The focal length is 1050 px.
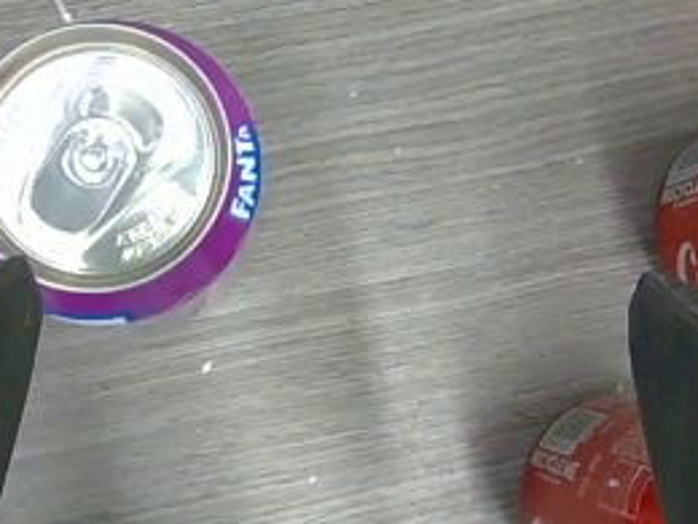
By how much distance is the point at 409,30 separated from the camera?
13.00 inches

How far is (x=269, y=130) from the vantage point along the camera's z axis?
0.32m

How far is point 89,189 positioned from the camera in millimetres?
205

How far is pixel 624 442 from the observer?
25.3 cm

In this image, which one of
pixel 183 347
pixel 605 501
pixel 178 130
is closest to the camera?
pixel 178 130

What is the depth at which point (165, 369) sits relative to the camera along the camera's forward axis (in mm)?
316

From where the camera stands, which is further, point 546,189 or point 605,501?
point 546,189

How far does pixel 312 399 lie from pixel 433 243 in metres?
0.06

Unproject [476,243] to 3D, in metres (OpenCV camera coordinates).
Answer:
(0.039, -0.006, 0.327)

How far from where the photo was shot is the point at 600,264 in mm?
330

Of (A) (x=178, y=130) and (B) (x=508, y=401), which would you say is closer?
(A) (x=178, y=130)

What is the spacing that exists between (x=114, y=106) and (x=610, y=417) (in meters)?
0.15

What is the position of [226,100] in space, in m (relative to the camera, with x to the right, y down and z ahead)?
(-0.025, -0.033, 0.213)

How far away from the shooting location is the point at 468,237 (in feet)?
1.07

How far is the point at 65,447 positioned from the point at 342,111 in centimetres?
13.0

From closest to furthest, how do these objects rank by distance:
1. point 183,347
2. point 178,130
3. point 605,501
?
point 178,130 → point 605,501 → point 183,347

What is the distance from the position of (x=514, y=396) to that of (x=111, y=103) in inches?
6.66

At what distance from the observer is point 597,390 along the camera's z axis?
0.33 m

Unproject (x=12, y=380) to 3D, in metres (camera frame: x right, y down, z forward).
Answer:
(-0.045, 0.016, 0.143)

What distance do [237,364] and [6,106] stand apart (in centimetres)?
13.3

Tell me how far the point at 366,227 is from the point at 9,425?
0.19 m

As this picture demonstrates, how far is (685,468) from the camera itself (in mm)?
129

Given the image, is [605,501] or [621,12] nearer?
[605,501]
